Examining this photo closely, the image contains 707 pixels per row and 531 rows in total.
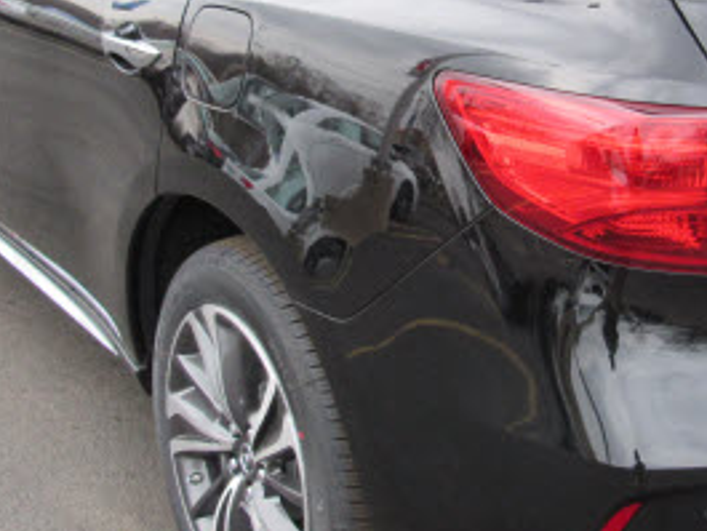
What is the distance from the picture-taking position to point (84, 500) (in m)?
2.93

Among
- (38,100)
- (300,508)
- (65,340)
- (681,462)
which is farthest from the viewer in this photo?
(65,340)

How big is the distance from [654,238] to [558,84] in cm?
24

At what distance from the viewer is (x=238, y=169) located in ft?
6.84

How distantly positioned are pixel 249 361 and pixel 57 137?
0.97 meters

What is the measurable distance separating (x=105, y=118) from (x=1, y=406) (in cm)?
113

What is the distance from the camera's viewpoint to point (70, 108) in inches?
110

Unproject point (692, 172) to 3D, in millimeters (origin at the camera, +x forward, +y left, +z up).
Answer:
(1432, -426, 116)

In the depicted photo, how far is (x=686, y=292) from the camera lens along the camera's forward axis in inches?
57.3

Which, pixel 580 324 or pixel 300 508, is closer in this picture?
pixel 580 324

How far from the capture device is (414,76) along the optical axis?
1705 millimetres

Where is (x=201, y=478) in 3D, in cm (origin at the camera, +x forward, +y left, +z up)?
(248, 29, -42)

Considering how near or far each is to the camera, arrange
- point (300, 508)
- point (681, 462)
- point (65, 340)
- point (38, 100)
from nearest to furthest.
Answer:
point (681, 462)
point (300, 508)
point (38, 100)
point (65, 340)

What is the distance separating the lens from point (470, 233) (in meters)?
1.59

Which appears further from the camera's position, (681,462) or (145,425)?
(145,425)

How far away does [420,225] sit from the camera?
5.47 feet

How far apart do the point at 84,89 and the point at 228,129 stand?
72cm

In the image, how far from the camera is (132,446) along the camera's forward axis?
318cm

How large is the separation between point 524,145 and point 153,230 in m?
1.20

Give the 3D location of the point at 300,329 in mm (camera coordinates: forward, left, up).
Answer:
(1968, 82, -102)

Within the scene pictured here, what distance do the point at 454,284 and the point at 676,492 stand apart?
406 millimetres

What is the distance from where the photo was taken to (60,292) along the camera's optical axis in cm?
309
